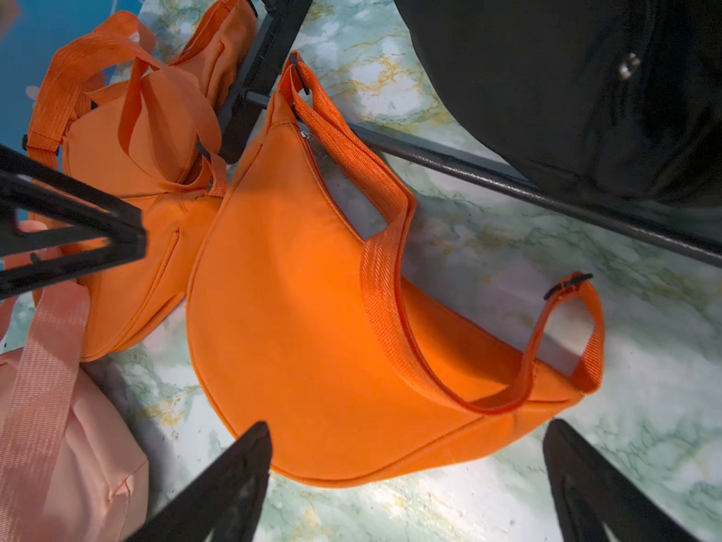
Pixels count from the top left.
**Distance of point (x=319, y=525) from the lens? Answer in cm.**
23.8 centimetres

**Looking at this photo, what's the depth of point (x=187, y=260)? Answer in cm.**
31.9 centimetres

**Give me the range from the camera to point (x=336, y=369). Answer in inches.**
8.4 inches

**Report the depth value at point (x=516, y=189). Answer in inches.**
8.3 inches

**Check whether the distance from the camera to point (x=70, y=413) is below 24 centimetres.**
Nope

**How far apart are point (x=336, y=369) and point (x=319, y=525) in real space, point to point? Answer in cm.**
12.0 centimetres

